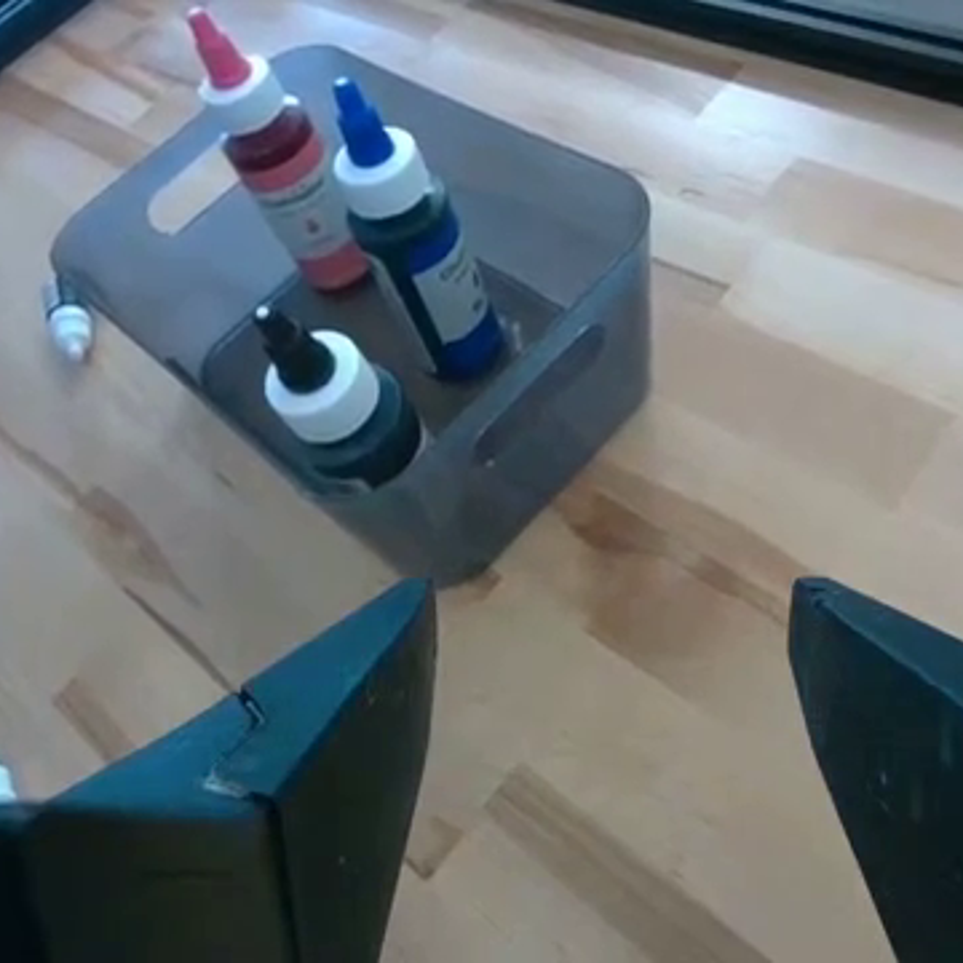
Lateral offset direction of the red-topped bottle @ 276,151 relative to the TCP: left or right?
Left, judging by the image.
What's the along-axis gap between the gripper tips and the red-topped bottle @ 276,151? [inches]
Something like 9.8 inches.
Lateral shift needed to align the end effector with the blue-capped bottle @ 402,215? [inches]
2.3 inches left, approximately.
Which way to the white cap @ 325,415 from the tool tip, left or right?
Left for the white cap @ 325,415.
wrist camera: gripper needs up or down to point at the red-topped bottle @ 276,151?
Move the hand up.
Estimate how far from the lens the white cap @ 325,415 is. [inches]
It's 8.9 inches away.
